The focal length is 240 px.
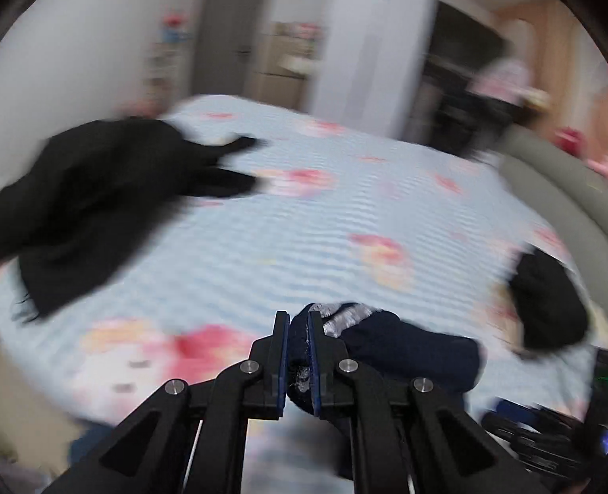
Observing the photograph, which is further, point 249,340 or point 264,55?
point 264,55

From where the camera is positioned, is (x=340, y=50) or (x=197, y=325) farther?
(x=340, y=50)

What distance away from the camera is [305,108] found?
1.811m

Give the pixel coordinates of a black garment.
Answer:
(82, 197)

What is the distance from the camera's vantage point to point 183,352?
0.675 ft

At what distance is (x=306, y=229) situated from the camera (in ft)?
1.400

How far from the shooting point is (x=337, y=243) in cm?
40.5

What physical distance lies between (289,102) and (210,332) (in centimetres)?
207.3

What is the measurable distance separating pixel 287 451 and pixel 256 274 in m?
0.223

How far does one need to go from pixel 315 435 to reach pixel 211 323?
162mm

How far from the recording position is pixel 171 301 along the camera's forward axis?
0.250 metres

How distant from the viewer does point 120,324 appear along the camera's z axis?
0.194m

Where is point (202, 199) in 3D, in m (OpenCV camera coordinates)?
(-0.187, -0.090, 0.423)

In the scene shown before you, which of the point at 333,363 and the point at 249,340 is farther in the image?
the point at 249,340

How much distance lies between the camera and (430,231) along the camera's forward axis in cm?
55.2

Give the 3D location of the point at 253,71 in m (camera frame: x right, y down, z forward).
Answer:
(-0.421, -1.531, 1.699)

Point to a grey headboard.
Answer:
(558, 197)

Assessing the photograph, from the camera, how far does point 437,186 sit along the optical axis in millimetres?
757

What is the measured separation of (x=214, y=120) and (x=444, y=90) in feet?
6.077
